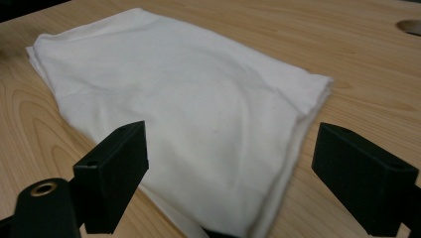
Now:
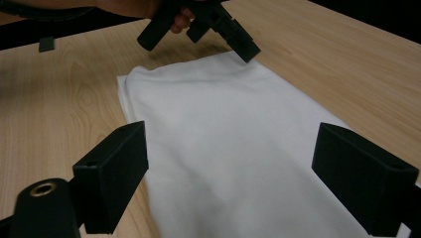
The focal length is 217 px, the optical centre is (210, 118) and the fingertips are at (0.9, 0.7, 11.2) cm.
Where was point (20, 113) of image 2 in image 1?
out of view
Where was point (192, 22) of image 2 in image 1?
out of view
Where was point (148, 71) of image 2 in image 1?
[53, 36]
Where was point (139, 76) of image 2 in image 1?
[45, 41]
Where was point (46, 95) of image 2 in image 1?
out of view
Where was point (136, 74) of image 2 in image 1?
[42, 39]
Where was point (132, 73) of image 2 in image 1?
[38, 40]
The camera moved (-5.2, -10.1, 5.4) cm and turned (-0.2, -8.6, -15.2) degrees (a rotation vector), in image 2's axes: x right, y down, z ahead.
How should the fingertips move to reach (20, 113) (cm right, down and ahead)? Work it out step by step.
Same point in image 1: out of view, so can't triangulate
Depth ≈ 23.7 cm
Right of the camera ≈ -21.0 cm
Down from the camera ≈ -0.6 cm
From the fingertips = (right, down, depth) - fingertips = (-21.0, -0.6, 23.7) - (0.9, 0.7, 11.2) = (-21.9, -1.3, 12.5) cm
If I closed now, would that point be between the fingertips? no
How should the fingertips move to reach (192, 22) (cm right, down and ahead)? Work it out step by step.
Same point in image 1: out of view, so can't triangulate
Depth ≈ 27.7 cm
Right of the camera = (x - centre x) · depth / focal length = (192 - 210) · 27.7 / 217 = -2.3 cm
Down from the camera = (y - centre y) · depth / focal length = (22 - 118) · 27.7 / 217 = -12.3 cm
From the fingertips = (right, down, depth) - fingertips = (-2.3, -12.3, 27.7) - (0.9, 0.7, 11.2) = (-3.2, -13.0, 16.5) cm
If I closed now, would that point be between the fingertips? no
